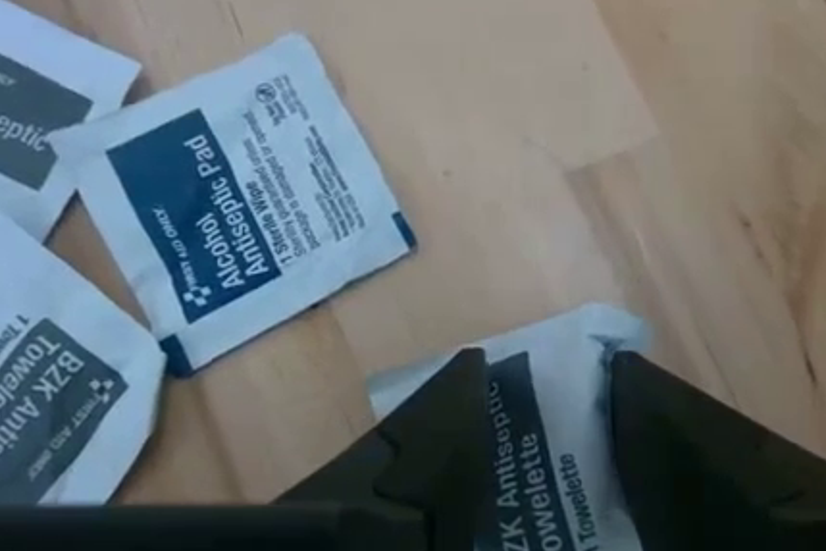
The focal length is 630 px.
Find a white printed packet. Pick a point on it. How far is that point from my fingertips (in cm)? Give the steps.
Where the fingertips would meet: at (551, 375), depth ≈ 10.9 cm
White printed packet: at (233, 189), depth ≈ 11.7 cm
Forward = object depth - fingertip depth = 11.7 - 10.9 = 0.8 cm
Right of the fingertips ≈ -5.8 cm
Down from the fingertips ≈ -3.3 cm
Straight-line distance = √(forward² + right² + down²) = √(0.8² + (-5.8)² + (-3.3)²) = 6.7 cm
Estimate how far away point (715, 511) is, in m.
0.067
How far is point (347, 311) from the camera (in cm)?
11.3
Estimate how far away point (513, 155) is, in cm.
11.9
